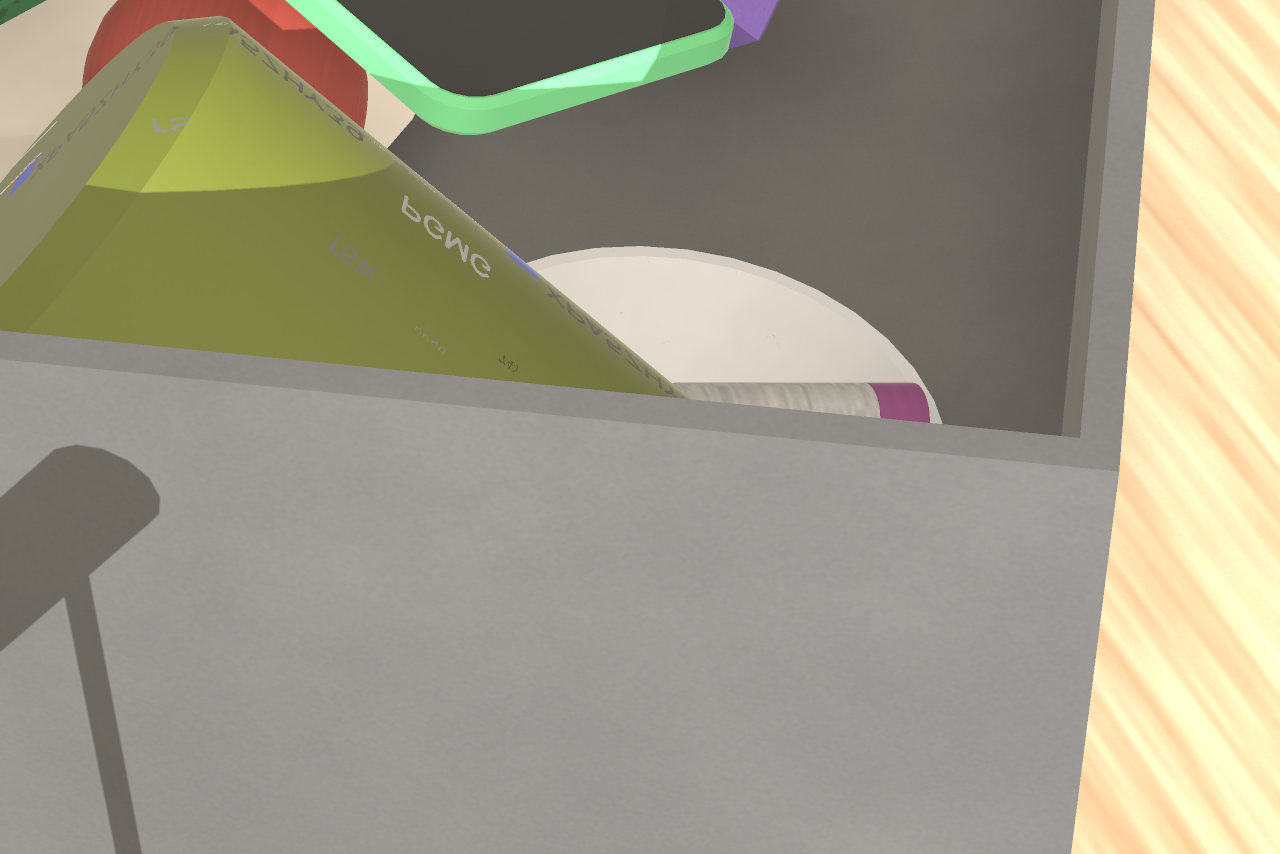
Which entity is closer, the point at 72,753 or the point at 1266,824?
the point at 72,753

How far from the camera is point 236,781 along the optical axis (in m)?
0.45

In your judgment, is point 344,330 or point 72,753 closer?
point 72,753

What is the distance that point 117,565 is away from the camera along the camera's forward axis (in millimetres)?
423

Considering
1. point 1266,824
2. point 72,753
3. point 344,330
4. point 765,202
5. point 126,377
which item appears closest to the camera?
point 126,377

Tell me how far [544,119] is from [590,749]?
0.34 m

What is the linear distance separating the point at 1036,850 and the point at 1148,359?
288 millimetres

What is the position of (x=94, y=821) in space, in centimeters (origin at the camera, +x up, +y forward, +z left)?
(-5.3, 46.2, 7.3)

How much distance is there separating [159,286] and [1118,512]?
251 mm

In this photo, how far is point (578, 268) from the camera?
0.68m

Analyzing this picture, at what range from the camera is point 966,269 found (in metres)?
0.72

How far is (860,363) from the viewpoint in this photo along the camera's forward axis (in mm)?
675

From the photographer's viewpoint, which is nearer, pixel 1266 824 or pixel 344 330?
pixel 344 330

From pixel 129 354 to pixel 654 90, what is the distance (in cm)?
37.9

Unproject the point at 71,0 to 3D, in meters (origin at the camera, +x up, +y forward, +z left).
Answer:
(0.093, 0.748, 0.124)

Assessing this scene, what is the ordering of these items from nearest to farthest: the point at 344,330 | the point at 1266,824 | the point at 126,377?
1. the point at 126,377
2. the point at 344,330
3. the point at 1266,824

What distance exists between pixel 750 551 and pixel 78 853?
0.12 m

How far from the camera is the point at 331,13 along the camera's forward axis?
623 millimetres

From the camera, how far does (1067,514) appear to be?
391mm

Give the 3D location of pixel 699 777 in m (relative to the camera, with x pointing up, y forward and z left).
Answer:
(-0.044, 0.435, -0.008)

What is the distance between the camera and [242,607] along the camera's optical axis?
1.394 ft

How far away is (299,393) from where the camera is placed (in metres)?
0.40

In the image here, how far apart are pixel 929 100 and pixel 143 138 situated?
30.1 centimetres
